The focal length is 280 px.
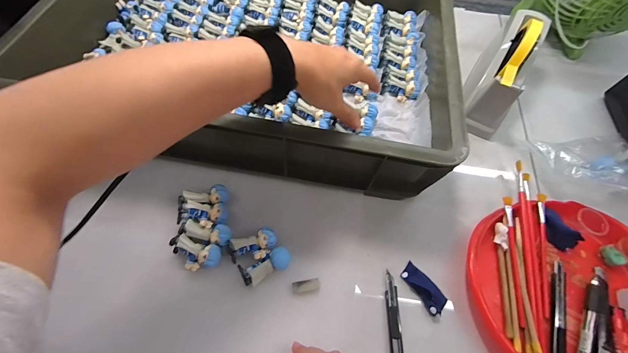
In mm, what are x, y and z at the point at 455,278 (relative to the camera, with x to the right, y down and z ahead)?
(188, 135, 373)

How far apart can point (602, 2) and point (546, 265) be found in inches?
17.76

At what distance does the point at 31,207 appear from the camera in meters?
0.149

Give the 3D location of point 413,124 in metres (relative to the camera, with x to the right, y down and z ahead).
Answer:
(0.156, -0.081, 0.440)

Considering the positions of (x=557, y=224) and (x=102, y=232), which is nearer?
(x=102, y=232)

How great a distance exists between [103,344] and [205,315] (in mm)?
111

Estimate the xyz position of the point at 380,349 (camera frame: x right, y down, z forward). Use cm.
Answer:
(7.9, 20.6, 33.4)

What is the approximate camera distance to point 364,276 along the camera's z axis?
371mm

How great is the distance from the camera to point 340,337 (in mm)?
338

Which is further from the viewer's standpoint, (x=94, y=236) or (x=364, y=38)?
(x=364, y=38)

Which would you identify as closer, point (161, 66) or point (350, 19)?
point (161, 66)

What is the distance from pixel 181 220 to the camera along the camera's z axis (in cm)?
36.3

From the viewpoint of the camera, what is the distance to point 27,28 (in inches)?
15.12

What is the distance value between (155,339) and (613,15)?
848mm

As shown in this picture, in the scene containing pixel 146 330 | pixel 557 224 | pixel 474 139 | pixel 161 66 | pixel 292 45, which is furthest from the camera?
pixel 474 139

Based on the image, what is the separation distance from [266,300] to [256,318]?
23 millimetres

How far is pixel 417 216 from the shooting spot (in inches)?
16.40

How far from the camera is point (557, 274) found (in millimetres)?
370

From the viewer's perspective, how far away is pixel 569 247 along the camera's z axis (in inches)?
15.28

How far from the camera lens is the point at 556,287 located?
14.33 inches

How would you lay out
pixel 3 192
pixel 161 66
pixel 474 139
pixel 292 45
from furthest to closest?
pixel 474 139 → pixel 292 45 → pixel 161 66 → pixel 3 192

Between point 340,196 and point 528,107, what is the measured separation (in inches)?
15.76

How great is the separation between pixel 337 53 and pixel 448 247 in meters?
0.300
